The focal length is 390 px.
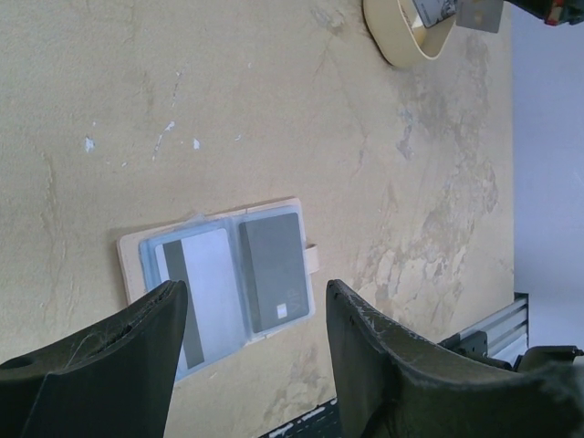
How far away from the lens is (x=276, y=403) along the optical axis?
32.4 cm

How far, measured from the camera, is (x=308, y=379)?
350 mm

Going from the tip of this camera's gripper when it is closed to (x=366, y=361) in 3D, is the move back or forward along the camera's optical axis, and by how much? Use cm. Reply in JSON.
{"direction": "back", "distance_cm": 6.2}

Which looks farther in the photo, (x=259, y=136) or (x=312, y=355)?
(x=312, y=355)

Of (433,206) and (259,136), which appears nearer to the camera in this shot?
(259,136)

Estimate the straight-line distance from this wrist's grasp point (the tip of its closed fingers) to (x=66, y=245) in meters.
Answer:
0.131

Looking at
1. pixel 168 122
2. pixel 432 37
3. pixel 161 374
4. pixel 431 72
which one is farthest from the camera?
pixel 431 72

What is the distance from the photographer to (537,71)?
2.246 feet

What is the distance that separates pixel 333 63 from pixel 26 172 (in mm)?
273

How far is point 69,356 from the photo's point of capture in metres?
0.073

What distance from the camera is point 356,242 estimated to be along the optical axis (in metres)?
0.394

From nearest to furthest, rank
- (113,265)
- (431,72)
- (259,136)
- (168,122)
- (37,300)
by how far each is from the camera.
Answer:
(37,300) < (113,265) < (168,122) < (259,136) < (431,72)

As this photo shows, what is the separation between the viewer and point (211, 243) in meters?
0.265

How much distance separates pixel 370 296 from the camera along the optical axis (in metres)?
0.411

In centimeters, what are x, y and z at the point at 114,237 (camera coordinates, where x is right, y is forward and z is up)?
(-10.7, 23.2, -1.1)

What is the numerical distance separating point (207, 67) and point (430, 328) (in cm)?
40.6

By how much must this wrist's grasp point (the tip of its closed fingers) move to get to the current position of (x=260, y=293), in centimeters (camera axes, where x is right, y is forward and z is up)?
(-1.0, 14.8, -3.0)

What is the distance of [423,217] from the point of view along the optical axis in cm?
48.4

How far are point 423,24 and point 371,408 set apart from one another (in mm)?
462

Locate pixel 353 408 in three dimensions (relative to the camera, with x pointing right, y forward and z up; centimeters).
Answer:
(1.5, 9.8, -4.7)

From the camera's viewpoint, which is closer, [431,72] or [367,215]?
[367,215]

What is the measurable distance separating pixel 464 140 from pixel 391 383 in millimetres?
557

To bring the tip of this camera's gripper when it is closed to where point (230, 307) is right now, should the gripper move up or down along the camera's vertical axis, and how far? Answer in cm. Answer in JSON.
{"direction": "down", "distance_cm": 3.6}

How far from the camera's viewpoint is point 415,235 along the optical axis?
0.471m

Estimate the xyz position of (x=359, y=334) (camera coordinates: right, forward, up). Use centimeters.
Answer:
(1.6, 9.3, -2.7)

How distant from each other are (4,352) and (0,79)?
140mm

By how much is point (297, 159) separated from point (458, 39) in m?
0.367
